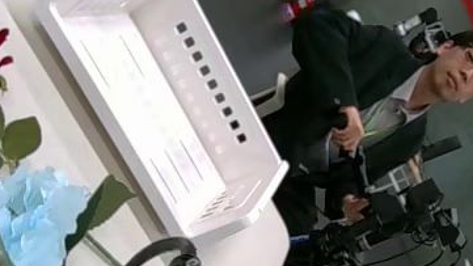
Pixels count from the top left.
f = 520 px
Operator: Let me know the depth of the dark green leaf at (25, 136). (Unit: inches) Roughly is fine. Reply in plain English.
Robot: Measured from the camera, the dark green leaf at (25, 136) is 19 in away.
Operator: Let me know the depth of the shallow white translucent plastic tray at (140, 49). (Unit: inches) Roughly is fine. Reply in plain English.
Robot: Measured from the camera, the shallow white translucent plastic tray at (140, 49) is 32 in away.
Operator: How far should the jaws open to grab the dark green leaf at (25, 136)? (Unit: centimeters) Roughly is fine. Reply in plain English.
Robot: The real width of the dark green leaf at (25, 136) is roughly 4 cm.
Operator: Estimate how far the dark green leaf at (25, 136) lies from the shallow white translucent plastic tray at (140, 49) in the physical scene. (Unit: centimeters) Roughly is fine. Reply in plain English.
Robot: The vector from the shallow white translucent plastic tray at (140, 49) to the dark green leaf at (25, 136) has a length of 37 cm.
